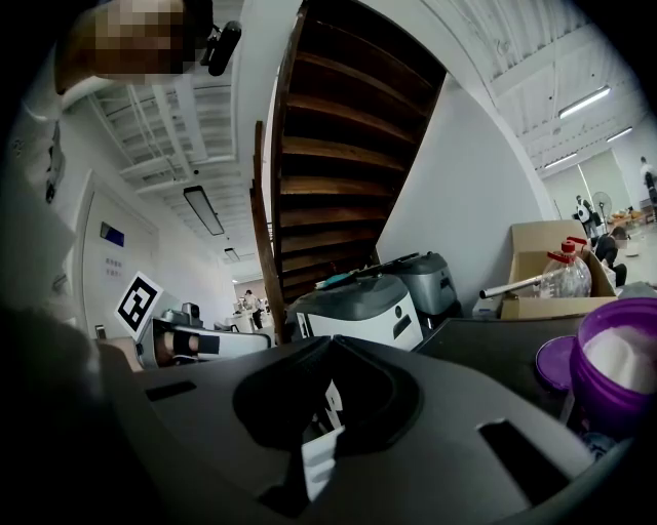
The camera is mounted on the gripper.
the spot at pixel (249,229) z-depth: 323 centimeters
nearer item, the spot at pixel (253,296) vs the spot at pixel (396,218): The spot at pixel (396,218)
depth reading for the spot at pixel (425,243): 141 centimeters
the spot at pixel (330,322) camera depth: 58 centimeters
